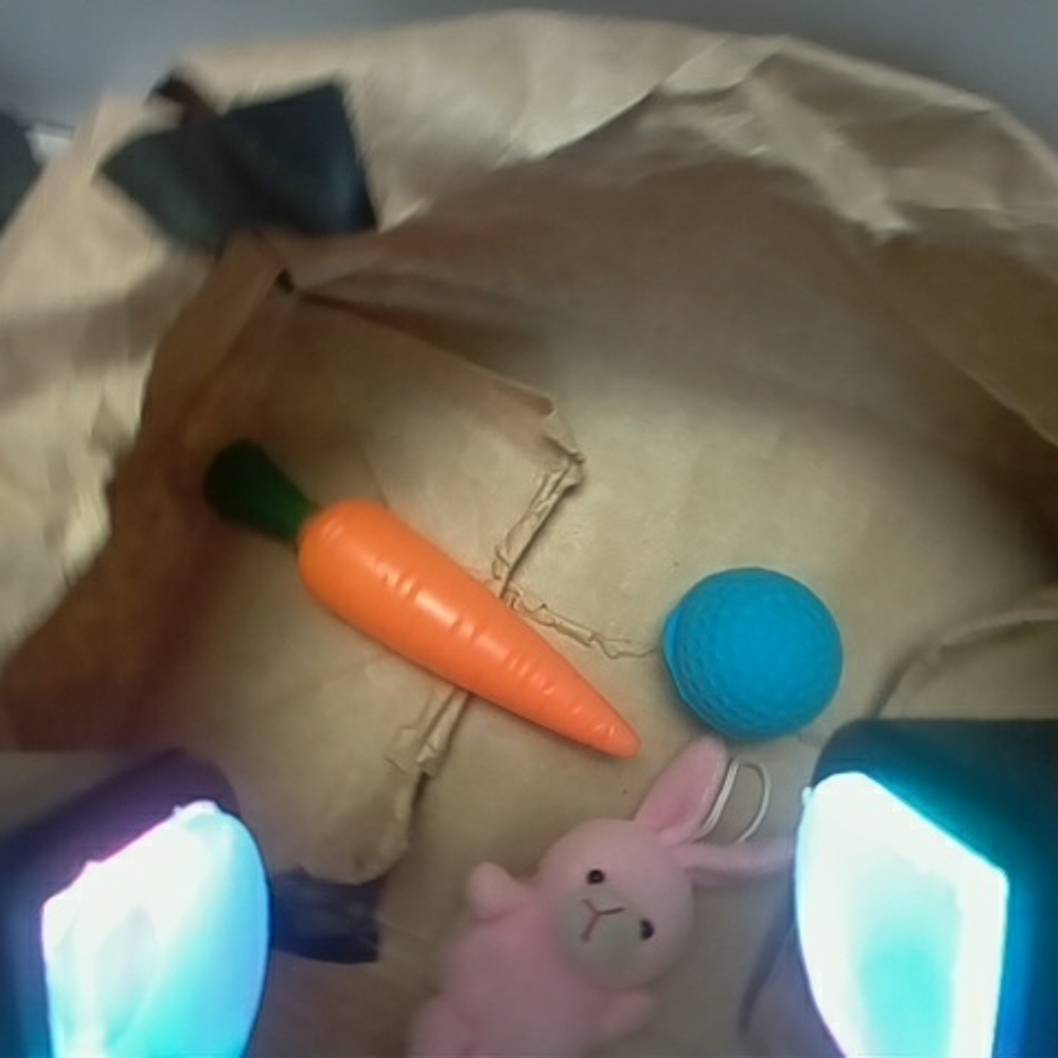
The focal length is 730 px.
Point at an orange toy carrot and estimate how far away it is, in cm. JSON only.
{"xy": [455, 616], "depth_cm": 17.2}
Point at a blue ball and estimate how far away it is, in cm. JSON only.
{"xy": [754, 653], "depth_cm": 16.3}
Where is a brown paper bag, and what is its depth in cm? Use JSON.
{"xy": [878, 289], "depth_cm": 14.9}
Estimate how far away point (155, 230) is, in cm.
9.8
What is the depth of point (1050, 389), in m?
0.132
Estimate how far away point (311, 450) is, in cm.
20.4
